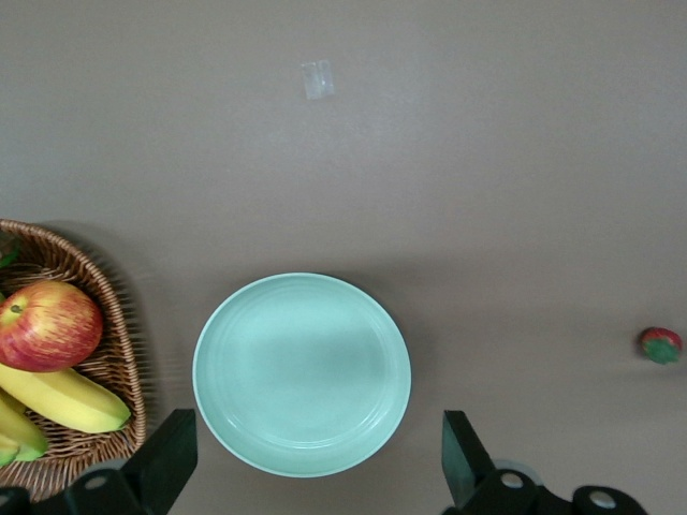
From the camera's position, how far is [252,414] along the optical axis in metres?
0.402

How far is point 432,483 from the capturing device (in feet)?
1.380

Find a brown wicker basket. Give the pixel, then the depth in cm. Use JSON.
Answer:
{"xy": [125, 352], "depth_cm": 36.2}

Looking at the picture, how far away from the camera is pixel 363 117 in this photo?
0.360m

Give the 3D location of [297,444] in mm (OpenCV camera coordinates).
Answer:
(-48, 179, 406)

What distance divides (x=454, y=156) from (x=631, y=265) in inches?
7.67

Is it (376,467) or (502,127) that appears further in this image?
(376,467)

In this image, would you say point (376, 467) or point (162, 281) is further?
point (376, 467)

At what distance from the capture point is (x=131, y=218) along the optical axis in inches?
14.80

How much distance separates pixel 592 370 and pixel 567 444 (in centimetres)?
8.0

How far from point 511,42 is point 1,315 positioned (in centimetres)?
47.0

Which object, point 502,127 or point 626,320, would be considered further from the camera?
point 626,320

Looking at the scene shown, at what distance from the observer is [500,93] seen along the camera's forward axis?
0.356 meters

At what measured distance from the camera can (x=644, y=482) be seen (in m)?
0.418

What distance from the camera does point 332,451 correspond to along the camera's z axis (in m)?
0.401

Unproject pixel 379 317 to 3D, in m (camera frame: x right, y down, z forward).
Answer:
(0.029, 0.049, 0.370)

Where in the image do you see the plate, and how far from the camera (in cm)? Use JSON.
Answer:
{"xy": [302, 371], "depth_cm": 39.8}

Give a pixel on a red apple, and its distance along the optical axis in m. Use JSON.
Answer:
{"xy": [48, 325], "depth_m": 0.318}

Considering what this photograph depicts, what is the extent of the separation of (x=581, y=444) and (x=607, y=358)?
0.302 ft

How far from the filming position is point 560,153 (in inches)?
14.34
